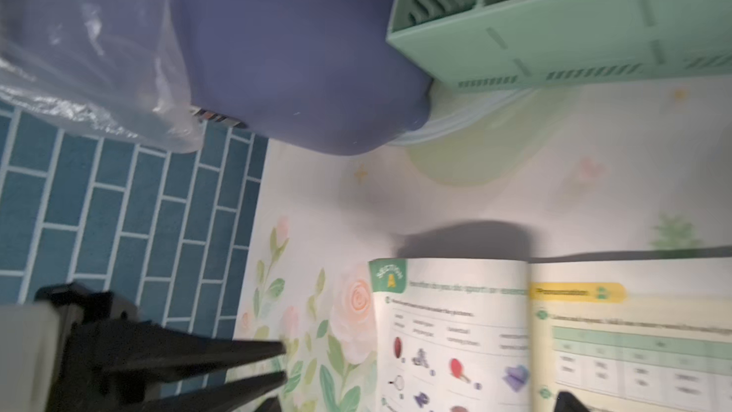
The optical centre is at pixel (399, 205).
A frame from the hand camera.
1. What move, in cm along the camera axes (x right, y down, z forward), would bring the gripper's fingertips exactly to the textbook page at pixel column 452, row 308?
(3.2, 1.2, 14.2)
2. In cm, how far is the book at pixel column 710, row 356 from the fingertips along x, y and z, given camera axes x right, y down, z forward? Positive values mean it lies in that axis's positive direction from the fingertips.
(15.1, 1.6, 7.0)
